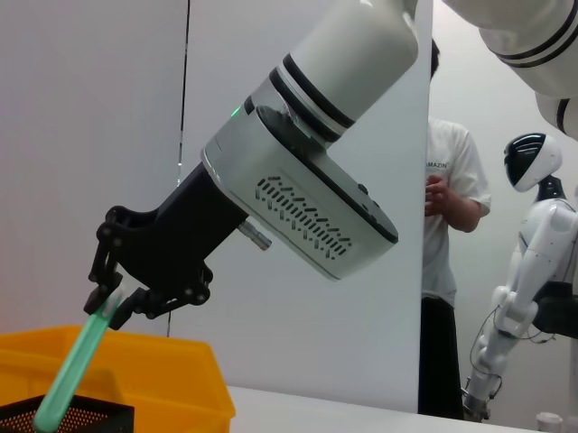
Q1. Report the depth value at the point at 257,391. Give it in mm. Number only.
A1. 829

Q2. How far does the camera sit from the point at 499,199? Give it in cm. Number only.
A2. 239.4

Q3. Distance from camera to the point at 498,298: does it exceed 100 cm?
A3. Yes.

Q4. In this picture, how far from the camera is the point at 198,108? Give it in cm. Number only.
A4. 90.3

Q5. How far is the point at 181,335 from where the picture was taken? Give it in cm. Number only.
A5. 89.1

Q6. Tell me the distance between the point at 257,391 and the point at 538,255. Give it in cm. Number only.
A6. 125.7

